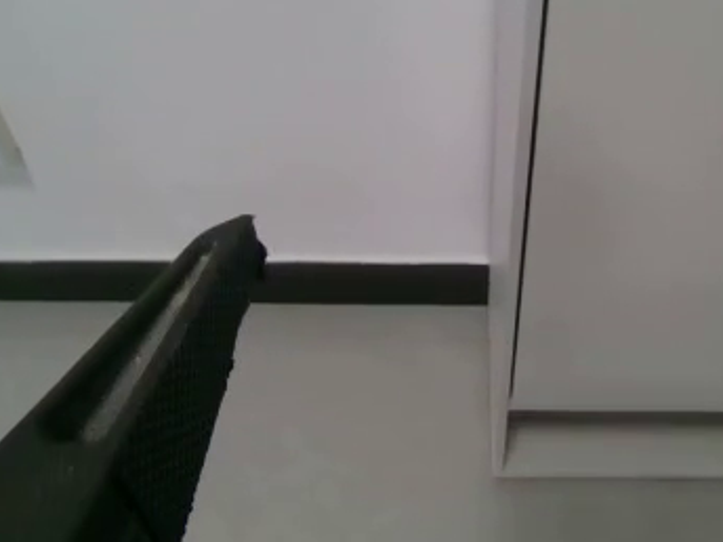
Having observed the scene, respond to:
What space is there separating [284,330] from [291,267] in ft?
0.253

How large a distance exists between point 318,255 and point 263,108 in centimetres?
19.6

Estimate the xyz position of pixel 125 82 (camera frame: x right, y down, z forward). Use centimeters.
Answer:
(-22.6, -18.3, 70.9)

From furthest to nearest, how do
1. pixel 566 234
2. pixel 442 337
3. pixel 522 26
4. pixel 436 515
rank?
pixel 442 337 → pixel 436 515 → pixel 566 234 → pixel 522 26

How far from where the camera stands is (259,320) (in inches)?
34.15

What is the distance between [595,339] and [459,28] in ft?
1.012

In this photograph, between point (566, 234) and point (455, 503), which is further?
point (455, 503)

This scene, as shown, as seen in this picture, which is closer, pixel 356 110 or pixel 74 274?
pixel 356 110

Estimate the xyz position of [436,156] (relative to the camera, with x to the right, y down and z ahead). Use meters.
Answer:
(0.079, -0.120, 0.721)

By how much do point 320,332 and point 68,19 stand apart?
41.2 centimetres

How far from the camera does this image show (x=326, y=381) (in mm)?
801

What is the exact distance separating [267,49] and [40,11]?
0.203m

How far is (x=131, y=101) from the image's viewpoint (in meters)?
0.721

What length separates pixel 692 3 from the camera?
338 mm

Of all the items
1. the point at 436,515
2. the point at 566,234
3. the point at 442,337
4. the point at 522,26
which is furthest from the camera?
the point at 442,337

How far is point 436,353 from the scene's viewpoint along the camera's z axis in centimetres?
81.1

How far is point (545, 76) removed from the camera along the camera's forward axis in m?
0.375

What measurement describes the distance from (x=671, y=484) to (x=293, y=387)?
42.4cm

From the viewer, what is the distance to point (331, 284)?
2.795ft

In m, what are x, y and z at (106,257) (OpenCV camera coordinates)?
(-0.297, -0.016, 0.866)

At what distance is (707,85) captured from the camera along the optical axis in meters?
0.368

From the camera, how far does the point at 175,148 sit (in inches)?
29.68

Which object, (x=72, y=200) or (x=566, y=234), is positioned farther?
(x=72, y=200)
